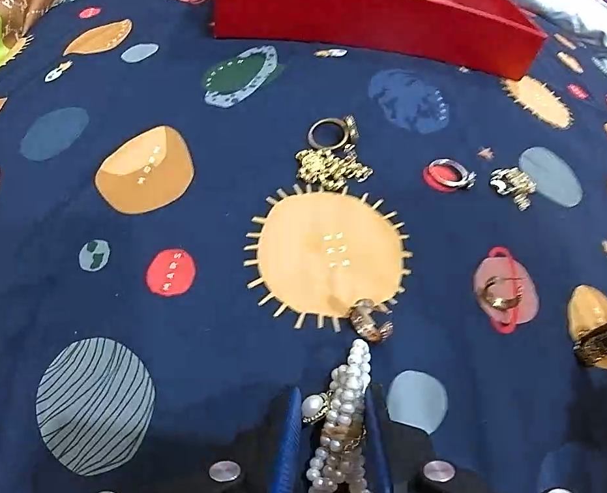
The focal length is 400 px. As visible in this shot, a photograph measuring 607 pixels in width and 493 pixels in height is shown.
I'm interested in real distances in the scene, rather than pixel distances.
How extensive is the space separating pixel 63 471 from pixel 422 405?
0.131 metres

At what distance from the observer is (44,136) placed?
0.180 meters

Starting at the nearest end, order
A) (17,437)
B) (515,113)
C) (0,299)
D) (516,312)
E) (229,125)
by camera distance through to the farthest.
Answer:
(17,437), (0,299), (516,312), (229,125), (515,113)

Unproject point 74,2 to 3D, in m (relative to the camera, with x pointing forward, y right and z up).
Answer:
(0.285, -0.221, 0.240)

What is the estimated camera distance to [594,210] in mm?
210

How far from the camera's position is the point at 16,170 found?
0.166 meters

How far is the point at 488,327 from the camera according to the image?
154 millimetres

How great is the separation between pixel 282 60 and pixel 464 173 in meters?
0.128

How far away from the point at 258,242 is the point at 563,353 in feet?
0.479

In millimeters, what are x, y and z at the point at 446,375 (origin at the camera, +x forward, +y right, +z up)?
(140, 54, -49)

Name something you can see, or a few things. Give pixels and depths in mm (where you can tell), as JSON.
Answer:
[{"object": "small ring", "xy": [369, 321]}, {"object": "stone ring", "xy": [449, 174]}, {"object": "white pearl bracelet", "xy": [340, 454]}, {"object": "gold ring", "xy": [499, 295]}, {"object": "dark blue planet-print cloth", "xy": [70, 233], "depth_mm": 151}]

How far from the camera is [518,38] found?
0.240 metres

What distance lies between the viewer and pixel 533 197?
0.203 meters

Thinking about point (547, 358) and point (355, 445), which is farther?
point (547, 358)

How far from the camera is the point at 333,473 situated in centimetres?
11.1

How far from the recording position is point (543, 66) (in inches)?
12.40

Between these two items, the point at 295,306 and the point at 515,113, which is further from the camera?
the point at 515,113

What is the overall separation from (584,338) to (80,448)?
0.707 feet
